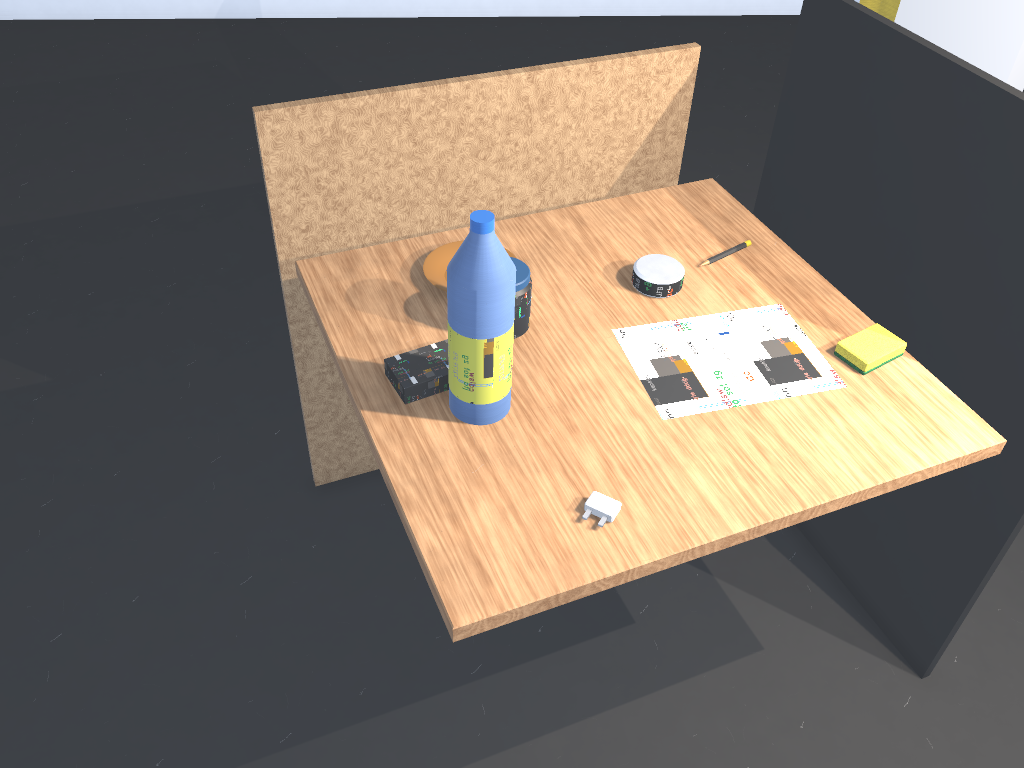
What's farther from the viewpoint: the can near [658, 275] or the spot at pixel [62, 406]?
the spot at pixel [62, 406]
From the spot at pixel [583, 7], how far is the sponge near [870, 349]?
3.36 m
What depth would a depth sensor at the camera report for the sponge near [870, 349]?
1.41 m
I need the actual distance from the pencil near [726, 253] to the spot at pixel [799, 378], not the on-screen one.
0.32 m
Need depth of the spot at pixel [583, 7] from the camera.
4.31 m
